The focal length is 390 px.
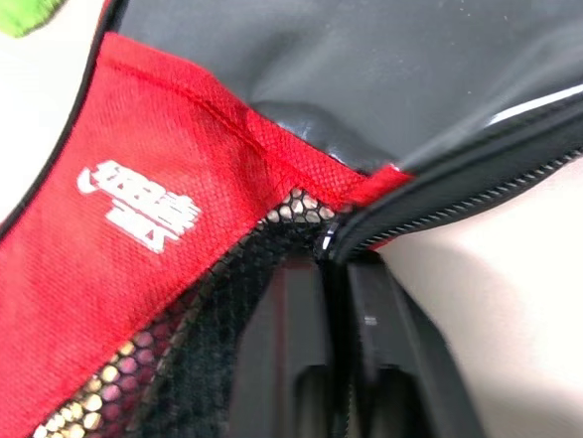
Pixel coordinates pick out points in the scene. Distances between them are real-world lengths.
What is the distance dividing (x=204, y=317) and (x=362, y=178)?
48 millimetres

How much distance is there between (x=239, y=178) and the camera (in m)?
0.10

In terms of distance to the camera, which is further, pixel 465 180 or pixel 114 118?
pixel 114 118

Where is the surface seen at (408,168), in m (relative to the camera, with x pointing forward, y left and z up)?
(0.079, -0.023, 0.010)

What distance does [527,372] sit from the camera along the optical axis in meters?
0.09

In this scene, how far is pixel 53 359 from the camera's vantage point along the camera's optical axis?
0.09 m

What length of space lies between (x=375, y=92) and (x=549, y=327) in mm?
71

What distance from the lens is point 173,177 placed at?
0.329ft

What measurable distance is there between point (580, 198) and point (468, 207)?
0.04m

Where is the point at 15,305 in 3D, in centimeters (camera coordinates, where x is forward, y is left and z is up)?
(9.9, 7.1, -2.2)

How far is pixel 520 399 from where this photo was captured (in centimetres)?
8.7

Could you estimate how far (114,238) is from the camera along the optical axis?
9.6cm

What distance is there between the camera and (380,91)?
0.342 ft

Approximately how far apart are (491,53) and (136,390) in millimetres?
114

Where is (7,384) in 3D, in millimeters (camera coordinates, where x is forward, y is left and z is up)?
(89, 66, -39)

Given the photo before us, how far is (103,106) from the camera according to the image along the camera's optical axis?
0.382 feet

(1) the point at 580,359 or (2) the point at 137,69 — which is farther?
(2) the point at 137,69

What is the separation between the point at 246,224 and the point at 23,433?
0.219 feet

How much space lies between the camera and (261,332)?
65 mm

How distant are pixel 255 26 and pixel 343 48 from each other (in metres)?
0.03

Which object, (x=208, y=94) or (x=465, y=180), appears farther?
(x=208, y=94)
